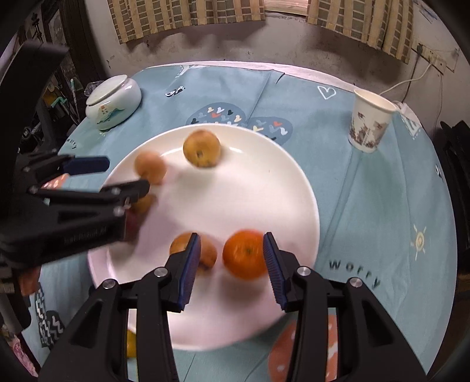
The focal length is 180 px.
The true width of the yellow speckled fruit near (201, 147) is 4.6cm.
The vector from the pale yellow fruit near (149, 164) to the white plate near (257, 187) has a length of 12.5cm.
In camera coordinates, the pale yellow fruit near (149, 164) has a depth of 18.9cm.
